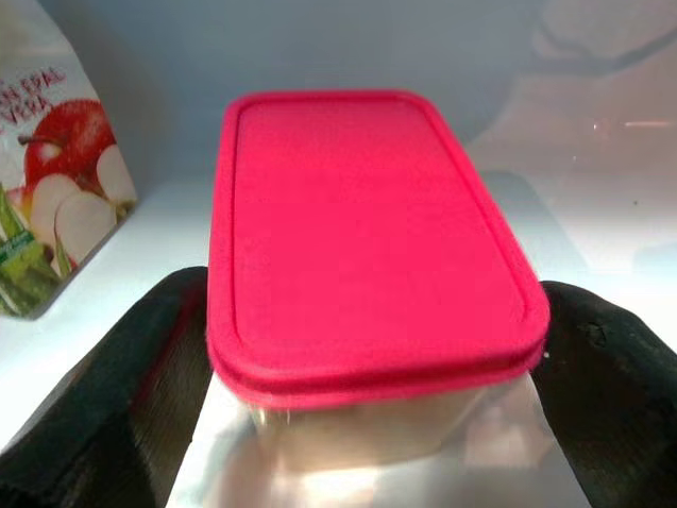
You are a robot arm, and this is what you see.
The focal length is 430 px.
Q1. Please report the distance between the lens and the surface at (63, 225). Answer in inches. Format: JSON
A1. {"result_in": 5.9}

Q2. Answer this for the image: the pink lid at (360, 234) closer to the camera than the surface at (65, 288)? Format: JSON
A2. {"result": true}

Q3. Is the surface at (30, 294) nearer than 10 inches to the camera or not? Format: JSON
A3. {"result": true}

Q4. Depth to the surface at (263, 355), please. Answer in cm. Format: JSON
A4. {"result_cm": 6.3}

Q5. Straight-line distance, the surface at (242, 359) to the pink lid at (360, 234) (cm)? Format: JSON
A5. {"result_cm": 3.4}

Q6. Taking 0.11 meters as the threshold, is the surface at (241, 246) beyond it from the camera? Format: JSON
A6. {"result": false}

